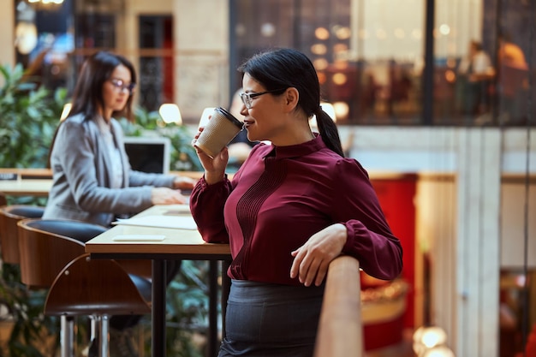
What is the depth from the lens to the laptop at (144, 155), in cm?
437.9
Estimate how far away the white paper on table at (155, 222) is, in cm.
273.2
